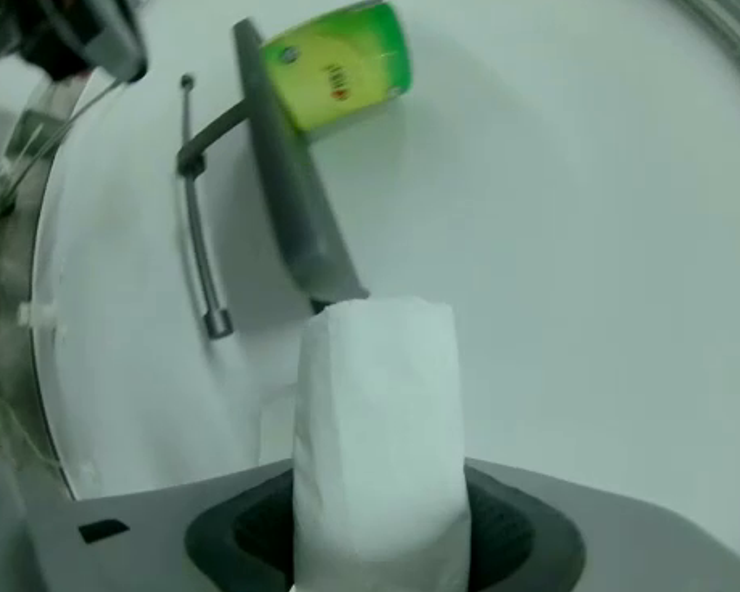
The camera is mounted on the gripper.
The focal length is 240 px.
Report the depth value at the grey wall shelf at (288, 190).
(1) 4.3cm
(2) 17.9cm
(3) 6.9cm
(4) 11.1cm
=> (4) 11.1cm
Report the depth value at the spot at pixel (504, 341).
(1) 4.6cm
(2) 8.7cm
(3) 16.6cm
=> (3) 16.6cm
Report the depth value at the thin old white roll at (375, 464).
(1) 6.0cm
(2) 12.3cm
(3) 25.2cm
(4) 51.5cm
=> (1) 6.0cm
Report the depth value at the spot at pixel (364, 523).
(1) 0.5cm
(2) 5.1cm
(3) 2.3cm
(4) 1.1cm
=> (2) 5.1cm
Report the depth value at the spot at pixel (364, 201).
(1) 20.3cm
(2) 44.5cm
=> (1) 20.3cm
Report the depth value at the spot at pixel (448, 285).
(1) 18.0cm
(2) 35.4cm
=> (1) 18.0cm
